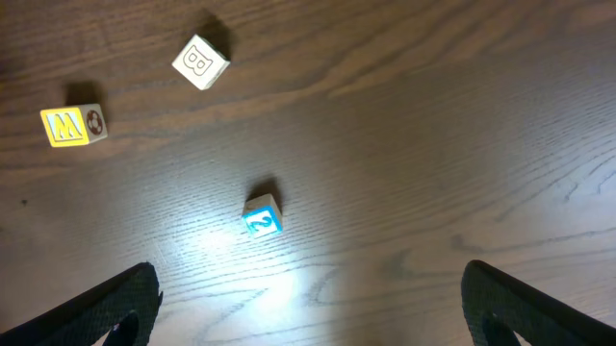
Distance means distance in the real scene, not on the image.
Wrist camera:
Report the point-to-point distance between point (x=307, y=320) and point (x=278, y=227). Roughly is fine.
=> It's about 14 centimetres.
Seen from the camera, which is farther off, point (x=319, y=101) or point (x=411, y=312)?
=> Point (x=411, y=312) is the farther one.
What distance separates point (x=374, y=257) from the camera? Roughly is fine.
=> Roughly 34 centimetres.
Point (x=506, y=254) is further than point (x=278, y=227) by how much? Roughly is fine.
=> That's about 7 centimetres.
More than 42 centimetres between the camera and point (x=293, y=175)? Answer yes or no.
=> no
How far away from the viewer does point (x=307, y=320) sit? Roughly is fine.
=> Approximately 36 centimetres.
